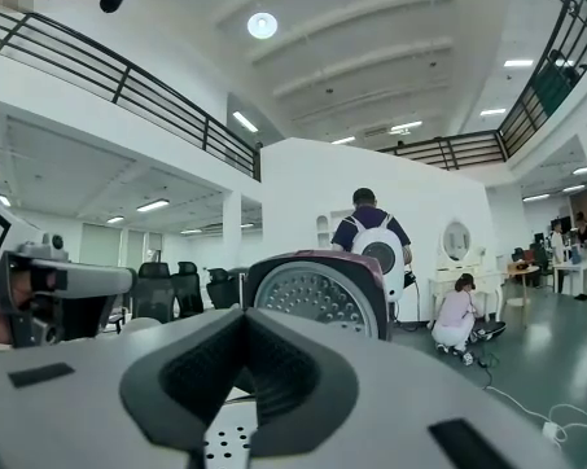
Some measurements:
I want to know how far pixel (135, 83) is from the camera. The range from the camera to pixel (135, 83) is 61.8 inches.
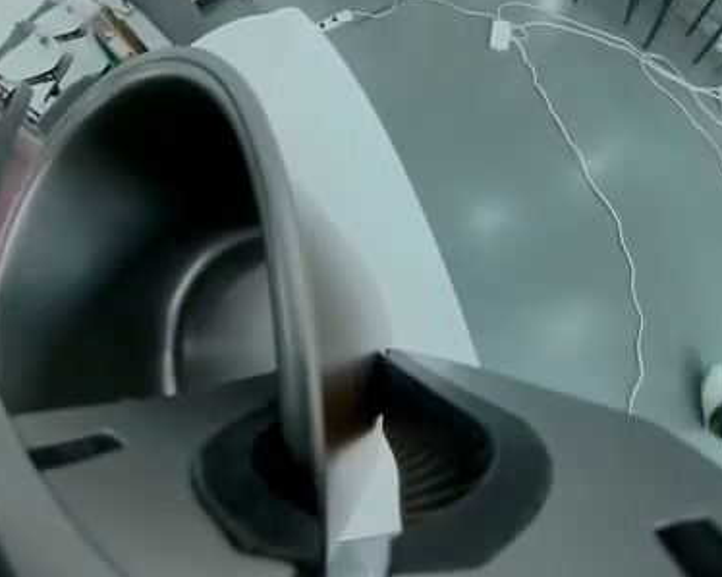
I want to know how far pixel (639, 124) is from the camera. The range from the camera to pixel (639, 124) is 29.4 inches.
